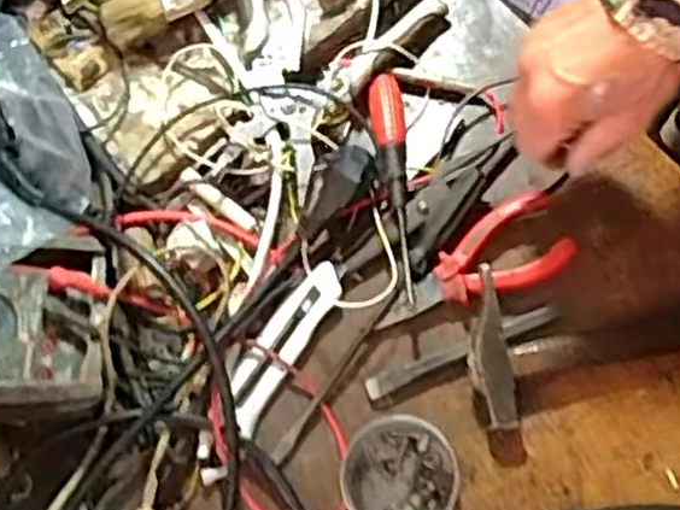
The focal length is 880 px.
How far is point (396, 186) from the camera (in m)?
0.576
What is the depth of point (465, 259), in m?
0.553
